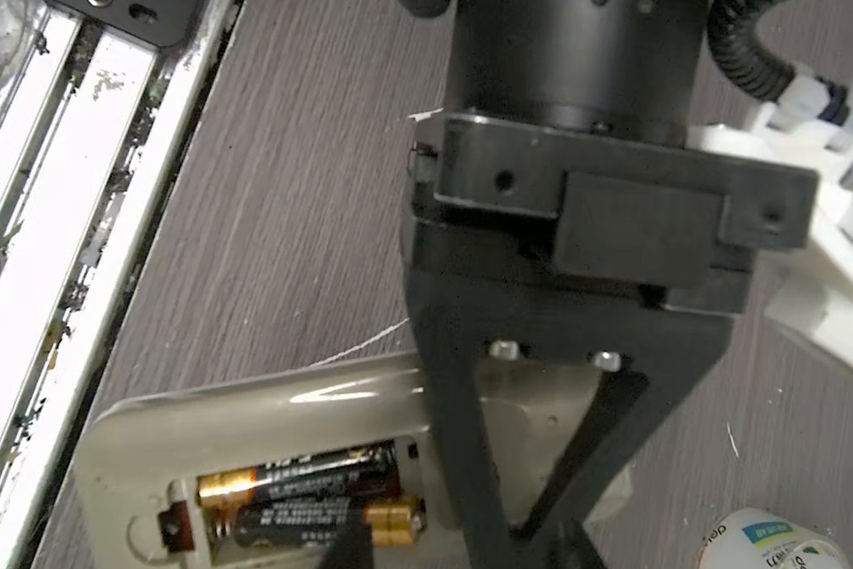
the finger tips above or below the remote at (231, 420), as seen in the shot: below
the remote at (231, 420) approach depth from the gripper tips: 0.037m
